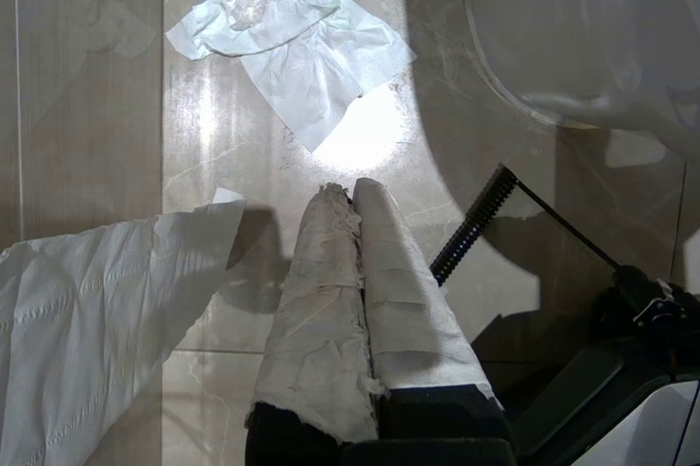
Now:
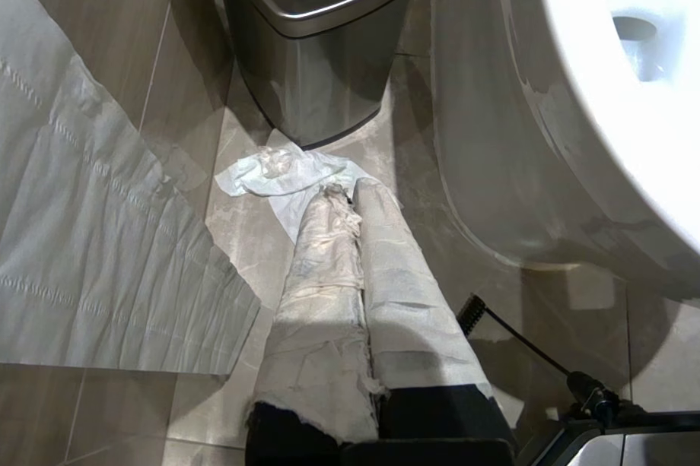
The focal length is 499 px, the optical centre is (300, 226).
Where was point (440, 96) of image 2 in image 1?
out of view
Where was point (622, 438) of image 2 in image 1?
[696, 384]
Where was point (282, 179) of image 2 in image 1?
[256, 30]
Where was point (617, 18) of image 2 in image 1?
out of view
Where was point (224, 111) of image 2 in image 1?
out of view
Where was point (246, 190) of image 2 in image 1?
[210, 50]
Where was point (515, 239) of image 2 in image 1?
[563, 98]
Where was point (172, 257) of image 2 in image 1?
[72, 316]
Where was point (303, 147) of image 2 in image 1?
out of view
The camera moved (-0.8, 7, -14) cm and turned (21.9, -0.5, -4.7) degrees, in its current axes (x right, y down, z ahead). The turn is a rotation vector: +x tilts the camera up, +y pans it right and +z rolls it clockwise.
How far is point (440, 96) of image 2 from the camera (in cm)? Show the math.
Match in image 1: out of view, so can't triangulate
Depth by eye ≈ 71.7 cm
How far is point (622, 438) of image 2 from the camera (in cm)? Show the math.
Match in image 1: (696, 384)
Lens distortion: small
With the camera's turn undone = (696, 384) rotated by (-21.9, 0.5, 4.7) degrees = (778, 685)
Disparity in y = 685 - 438 = 247 px
Pixels from centre = 685 - 226 = 459 px
Depth = (focal length · move down - pixels from centre · move ahead) / disparity = (499 · 7 - 459 · (-14)) / 247 = (3493 - (-6426)) / 247 = 9919 / 247 = 40.2 cm
